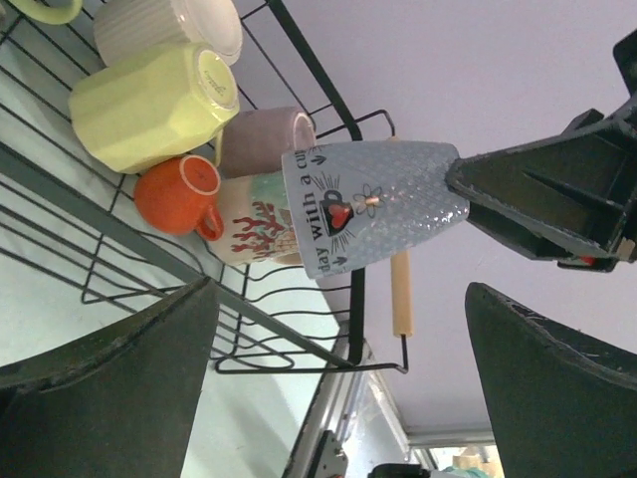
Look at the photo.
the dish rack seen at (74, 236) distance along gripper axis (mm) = 130
